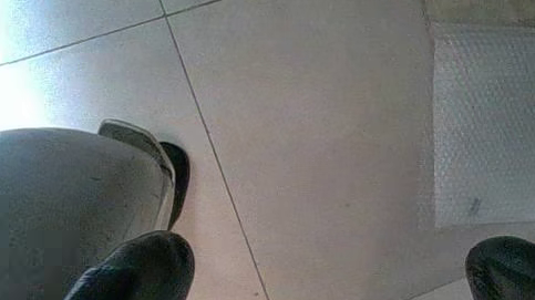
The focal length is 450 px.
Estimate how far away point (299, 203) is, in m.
0.61
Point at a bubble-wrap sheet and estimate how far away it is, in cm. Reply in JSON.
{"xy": [527, 99], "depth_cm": 60.7}
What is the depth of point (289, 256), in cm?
62.4
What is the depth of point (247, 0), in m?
0.56
